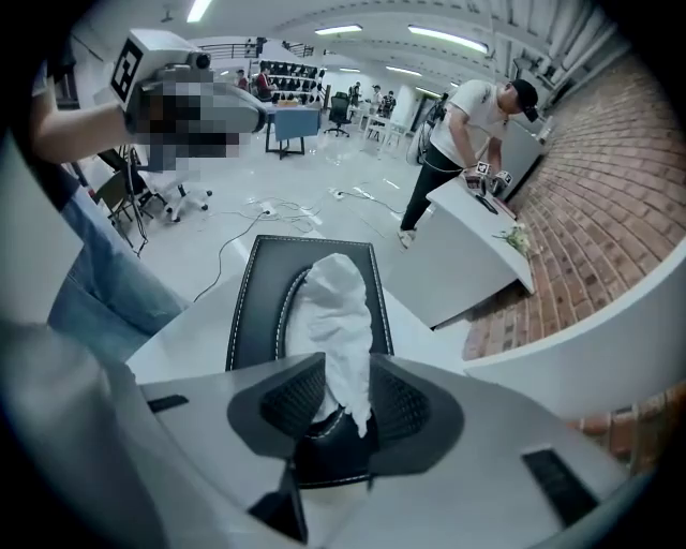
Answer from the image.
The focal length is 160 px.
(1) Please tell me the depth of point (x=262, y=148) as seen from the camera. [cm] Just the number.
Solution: 212
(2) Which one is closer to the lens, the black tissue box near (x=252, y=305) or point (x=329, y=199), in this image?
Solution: black tissue box near (x=252, y=305)
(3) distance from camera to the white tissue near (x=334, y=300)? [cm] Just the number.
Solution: 12
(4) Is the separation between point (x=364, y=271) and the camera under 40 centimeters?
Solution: yes
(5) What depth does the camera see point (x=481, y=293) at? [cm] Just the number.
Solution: 61
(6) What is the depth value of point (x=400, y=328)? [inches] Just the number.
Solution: 9
